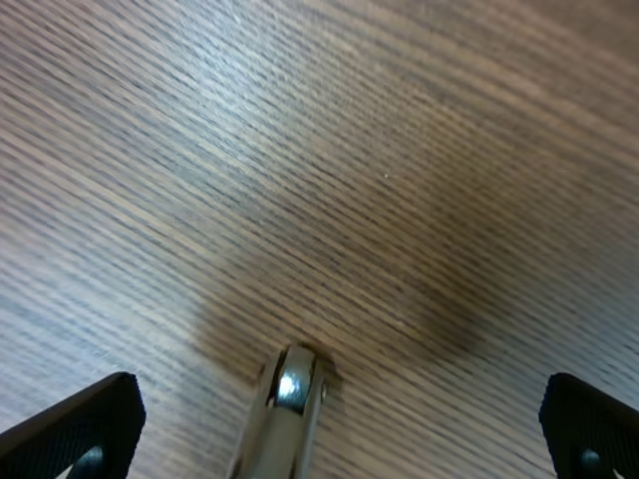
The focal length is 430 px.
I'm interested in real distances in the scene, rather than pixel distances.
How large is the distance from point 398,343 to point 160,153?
0.078m

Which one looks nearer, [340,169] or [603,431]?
[603,431]

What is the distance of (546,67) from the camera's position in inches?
3.90

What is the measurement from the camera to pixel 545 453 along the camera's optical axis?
115 mm

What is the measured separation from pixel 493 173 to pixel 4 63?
0.124m

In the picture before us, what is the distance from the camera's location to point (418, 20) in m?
0.100

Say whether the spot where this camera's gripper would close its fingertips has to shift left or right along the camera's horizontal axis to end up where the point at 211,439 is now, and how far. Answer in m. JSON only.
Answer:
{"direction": "left", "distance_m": 0.035}

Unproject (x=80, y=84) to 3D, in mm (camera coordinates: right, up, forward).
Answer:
(-59, 38, 110)

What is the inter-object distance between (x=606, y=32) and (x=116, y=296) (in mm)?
138

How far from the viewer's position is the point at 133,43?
0.107m

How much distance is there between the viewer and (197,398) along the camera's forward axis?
0.396 ft

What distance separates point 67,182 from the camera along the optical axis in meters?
0.114

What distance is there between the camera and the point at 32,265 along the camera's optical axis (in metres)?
0.119

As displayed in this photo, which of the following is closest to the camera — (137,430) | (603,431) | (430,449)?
(603,431)

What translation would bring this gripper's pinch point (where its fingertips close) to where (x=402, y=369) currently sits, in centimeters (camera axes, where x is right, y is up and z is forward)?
(1.7, -0.1, 1.9)

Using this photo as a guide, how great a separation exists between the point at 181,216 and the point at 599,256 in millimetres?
107

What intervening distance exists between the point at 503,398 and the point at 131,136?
0.119 m

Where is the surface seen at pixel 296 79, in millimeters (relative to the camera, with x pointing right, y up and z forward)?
(-5, 39, 105)

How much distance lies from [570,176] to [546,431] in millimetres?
60

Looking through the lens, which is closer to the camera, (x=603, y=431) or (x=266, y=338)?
(x=603, y=431)

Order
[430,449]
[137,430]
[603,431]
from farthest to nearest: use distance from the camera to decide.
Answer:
1. [430,449]
2. [137,430]
3. [603,431]

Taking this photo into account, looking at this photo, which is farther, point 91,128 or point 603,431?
point 91,128

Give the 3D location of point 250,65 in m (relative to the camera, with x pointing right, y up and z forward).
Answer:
(-0.016, 0.042, 0.105)

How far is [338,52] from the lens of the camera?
0.103 metres

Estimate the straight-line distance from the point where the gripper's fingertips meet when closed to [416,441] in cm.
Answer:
3.8

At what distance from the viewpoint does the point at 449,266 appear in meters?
0.109

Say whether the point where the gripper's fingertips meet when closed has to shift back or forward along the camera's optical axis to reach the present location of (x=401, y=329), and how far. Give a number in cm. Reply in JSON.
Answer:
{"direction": "forward", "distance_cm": 1.7}
